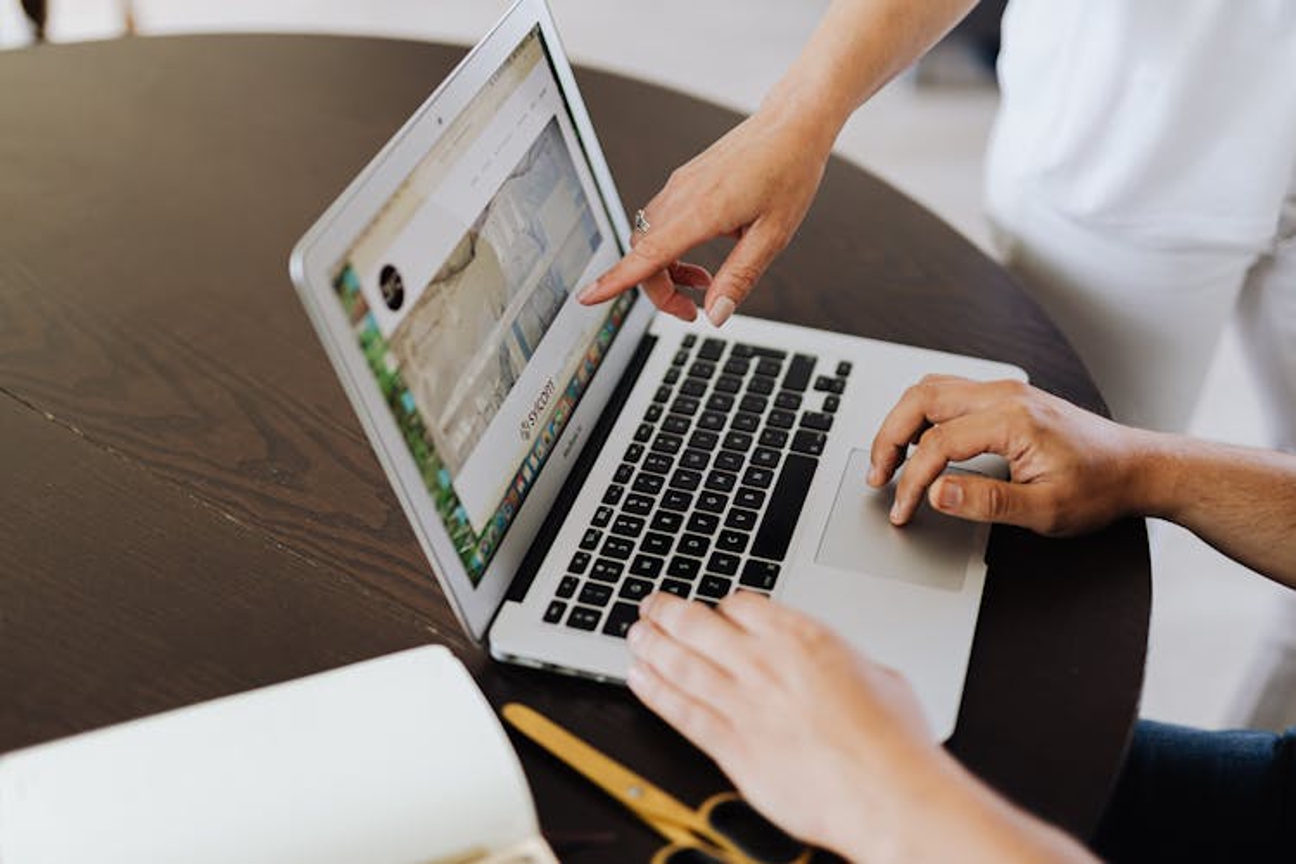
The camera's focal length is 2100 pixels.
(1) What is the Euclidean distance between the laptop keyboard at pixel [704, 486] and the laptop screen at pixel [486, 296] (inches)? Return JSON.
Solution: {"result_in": 6.3}
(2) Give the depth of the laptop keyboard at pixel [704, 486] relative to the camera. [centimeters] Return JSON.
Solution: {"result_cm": 112.1}
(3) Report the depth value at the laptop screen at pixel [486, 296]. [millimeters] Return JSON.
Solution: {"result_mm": 1065}
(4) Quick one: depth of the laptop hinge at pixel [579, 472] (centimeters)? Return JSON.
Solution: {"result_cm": 112.7}
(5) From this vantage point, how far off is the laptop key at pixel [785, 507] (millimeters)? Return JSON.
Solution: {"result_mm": 1109}
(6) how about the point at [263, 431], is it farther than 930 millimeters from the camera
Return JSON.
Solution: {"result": true}
